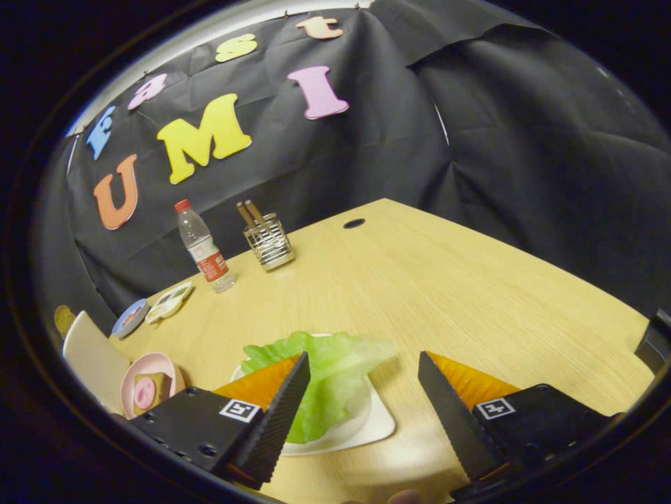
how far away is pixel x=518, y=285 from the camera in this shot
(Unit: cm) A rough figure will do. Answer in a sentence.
Pixel x=518, y=285 has a depth from the camera of 19 cm.
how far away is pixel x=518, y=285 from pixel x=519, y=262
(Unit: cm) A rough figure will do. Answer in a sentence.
Pixel x=519, y=262 and pixel x=518, y=285 are 6 cm apart.
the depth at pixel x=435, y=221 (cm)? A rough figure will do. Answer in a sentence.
From the viewpoint of this photo, pixel x=435, y=221 is 45 cm away.
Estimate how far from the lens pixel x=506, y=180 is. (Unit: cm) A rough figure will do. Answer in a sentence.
The camera is separated from pixel x=506, y=180 by 52 cm.
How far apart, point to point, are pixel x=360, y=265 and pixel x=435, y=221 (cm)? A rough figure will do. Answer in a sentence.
As the crow flies, pixel x=360, y=265 to pixel x=435, y=221 is 22 cm.
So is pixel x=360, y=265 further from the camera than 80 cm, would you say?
Nope.
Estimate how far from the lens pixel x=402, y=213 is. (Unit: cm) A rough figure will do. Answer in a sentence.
The depth of pixel x=402, y=213 is 57 cm.
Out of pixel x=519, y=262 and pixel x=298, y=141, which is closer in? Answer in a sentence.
Comparing pixel x=519, y=262 and pixel x=298, y=141, the smaller distance from the camera belongs to pixel x=519, y=262.
